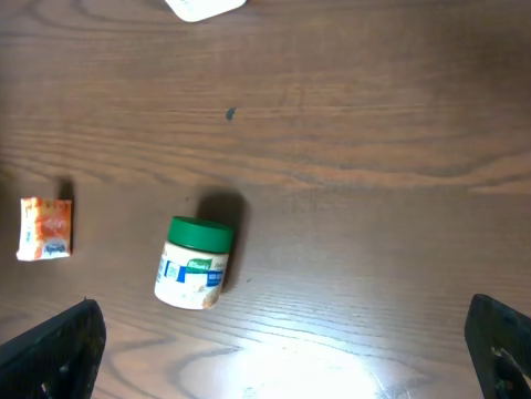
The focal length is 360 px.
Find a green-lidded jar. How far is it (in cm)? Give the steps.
Position in the image: (199, 238)
Edges: (161, 256), (223, 271)
Apparent span = sqrt((223 - 161)**2 + (271 - 256)**2) = 64 px
Real span ~ 6.3 cm
Distance = focal length * real span / apparent span = 360 * 6.3 / 64 = 35.4 cm
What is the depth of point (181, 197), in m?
0.428
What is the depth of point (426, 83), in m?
0.360
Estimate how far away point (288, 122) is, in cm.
39.8
